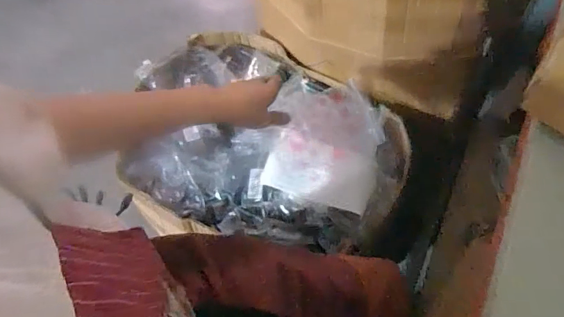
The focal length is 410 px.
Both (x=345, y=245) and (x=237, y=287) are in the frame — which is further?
(x=345, y=245)

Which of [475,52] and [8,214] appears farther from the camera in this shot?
[475,52]

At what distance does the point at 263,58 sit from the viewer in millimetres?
982

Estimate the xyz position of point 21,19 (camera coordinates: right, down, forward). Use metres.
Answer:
(-0.949, -0.514, 1.602)

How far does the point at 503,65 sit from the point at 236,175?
551mm

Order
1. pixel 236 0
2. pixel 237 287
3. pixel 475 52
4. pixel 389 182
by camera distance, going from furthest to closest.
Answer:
pixel 236 0 > pixel 389 182 > pixel 475 52 > pixel 237 287

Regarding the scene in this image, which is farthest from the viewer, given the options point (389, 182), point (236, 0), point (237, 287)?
point (236, 0)

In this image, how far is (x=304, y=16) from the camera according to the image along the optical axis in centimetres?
79.0

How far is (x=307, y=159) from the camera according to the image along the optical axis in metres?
0.78

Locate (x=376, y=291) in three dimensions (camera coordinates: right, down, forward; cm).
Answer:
(15.7, 21.8, 67.3)

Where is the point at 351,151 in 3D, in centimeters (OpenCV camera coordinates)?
(14.0, -1.4, 80.7)

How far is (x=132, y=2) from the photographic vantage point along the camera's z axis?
1.64m

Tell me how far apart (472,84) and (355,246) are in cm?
38.8

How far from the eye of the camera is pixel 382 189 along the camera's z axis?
779mm

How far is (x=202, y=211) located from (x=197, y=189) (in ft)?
0.14

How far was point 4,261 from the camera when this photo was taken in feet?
0.63

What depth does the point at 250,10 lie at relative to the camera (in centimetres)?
155.2

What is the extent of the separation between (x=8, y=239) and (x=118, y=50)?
4.992 ft

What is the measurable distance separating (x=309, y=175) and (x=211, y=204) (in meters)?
0.20

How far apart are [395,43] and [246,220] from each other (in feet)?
1.41

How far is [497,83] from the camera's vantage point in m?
0.76

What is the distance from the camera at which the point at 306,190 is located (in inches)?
31.27

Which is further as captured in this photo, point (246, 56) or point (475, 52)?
point (246, 56)
